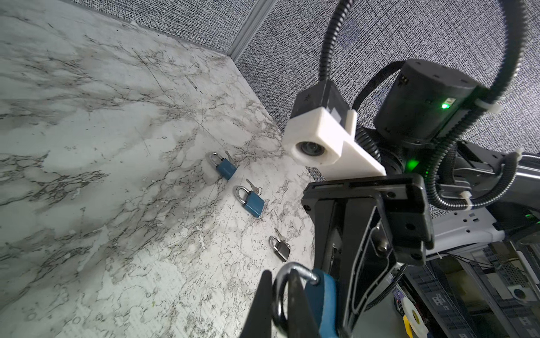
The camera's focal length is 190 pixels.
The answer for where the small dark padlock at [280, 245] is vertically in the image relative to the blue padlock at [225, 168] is down.
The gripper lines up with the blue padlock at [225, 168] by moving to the left.
